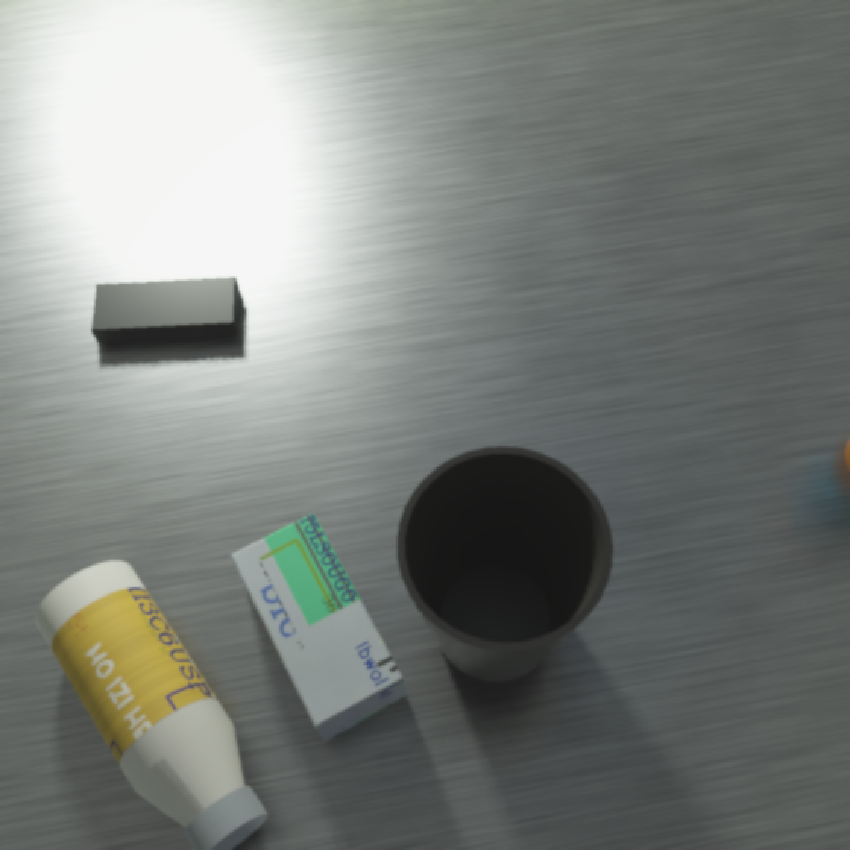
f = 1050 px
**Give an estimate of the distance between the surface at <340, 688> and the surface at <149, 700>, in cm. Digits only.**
7.5

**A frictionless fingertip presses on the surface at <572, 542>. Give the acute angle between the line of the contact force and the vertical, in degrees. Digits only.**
83

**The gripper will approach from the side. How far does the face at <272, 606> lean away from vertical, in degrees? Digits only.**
90

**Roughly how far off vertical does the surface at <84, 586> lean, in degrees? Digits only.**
80

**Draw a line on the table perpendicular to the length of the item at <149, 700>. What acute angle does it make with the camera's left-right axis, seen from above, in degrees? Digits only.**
34

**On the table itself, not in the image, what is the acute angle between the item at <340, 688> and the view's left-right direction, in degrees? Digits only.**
61

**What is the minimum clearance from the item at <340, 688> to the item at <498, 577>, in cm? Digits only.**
1.9

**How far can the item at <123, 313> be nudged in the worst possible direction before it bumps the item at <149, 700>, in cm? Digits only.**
12.9

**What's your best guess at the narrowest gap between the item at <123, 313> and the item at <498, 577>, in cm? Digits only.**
16.7

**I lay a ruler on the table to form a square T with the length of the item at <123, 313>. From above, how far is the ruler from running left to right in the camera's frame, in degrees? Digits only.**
90

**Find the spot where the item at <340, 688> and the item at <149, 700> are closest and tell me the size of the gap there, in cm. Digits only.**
2.9

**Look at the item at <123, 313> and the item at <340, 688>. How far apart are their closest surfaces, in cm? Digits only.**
12.1

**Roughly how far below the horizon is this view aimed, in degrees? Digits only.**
64

